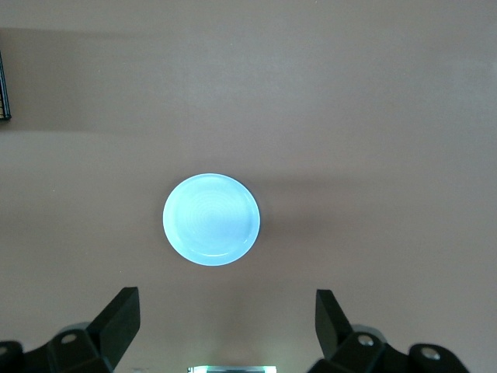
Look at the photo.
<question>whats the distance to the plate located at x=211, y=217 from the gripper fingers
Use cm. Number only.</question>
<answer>43.5</answer>
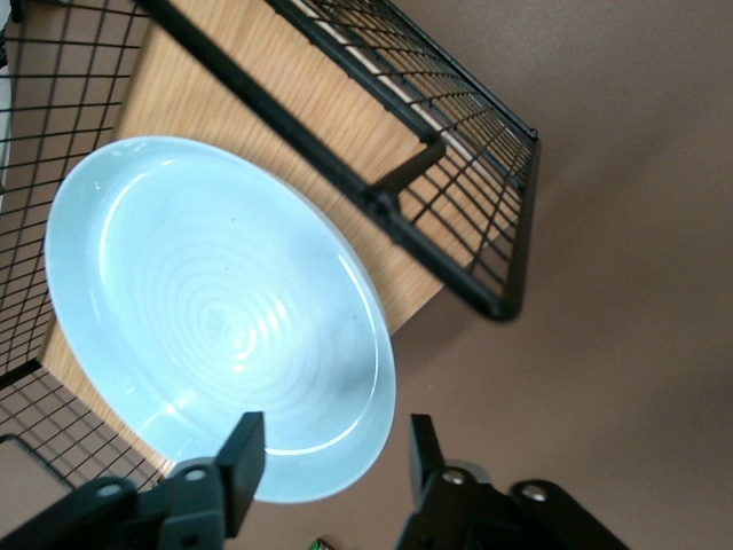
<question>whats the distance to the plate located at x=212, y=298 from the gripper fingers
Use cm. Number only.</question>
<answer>8.2</answer>
